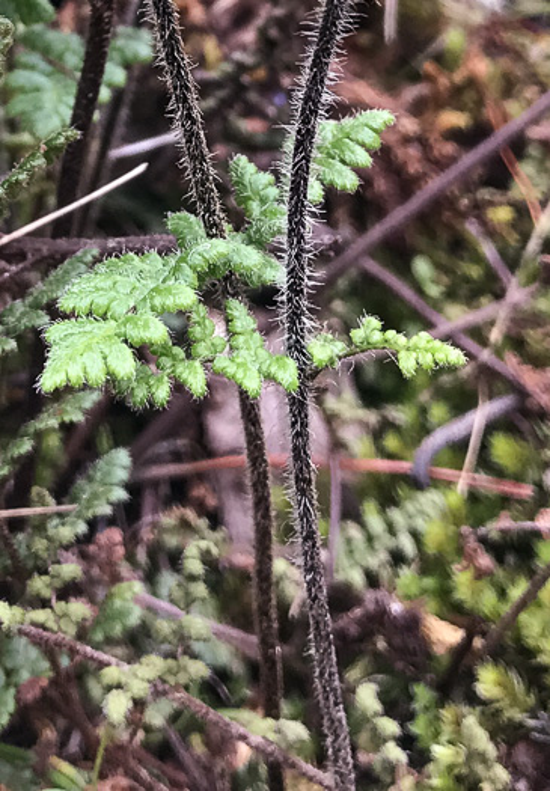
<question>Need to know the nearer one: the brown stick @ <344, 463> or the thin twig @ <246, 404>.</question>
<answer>Closer: the thin twig</answer>
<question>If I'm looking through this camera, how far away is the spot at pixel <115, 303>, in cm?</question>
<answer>7.4 cm, roughly.</answer>
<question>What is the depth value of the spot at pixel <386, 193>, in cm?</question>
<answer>It's roughly 14.2 cm from the lens.</answer>
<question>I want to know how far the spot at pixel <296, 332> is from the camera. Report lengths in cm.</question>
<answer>Its depth is about 8.0 cm.</answer>
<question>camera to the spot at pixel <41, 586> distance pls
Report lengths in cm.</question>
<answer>Somewhere near 9.7 cm.</answer>
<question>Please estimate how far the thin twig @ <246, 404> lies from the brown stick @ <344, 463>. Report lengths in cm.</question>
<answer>4.2 cm or so.</answer>
